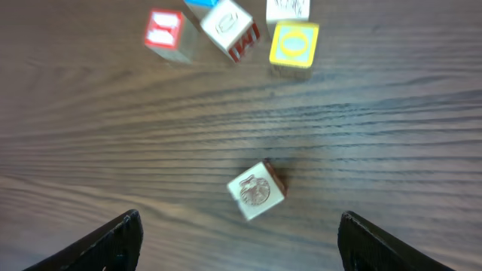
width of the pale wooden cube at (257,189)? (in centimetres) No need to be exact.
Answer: about 3 cm
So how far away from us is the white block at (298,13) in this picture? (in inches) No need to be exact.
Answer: about 7 in
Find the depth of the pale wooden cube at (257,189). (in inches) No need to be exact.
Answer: about 7 in
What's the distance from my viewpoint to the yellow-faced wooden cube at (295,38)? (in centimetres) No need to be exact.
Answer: about 17 cm
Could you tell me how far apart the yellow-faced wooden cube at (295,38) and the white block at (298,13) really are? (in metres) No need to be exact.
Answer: about 0.02 m
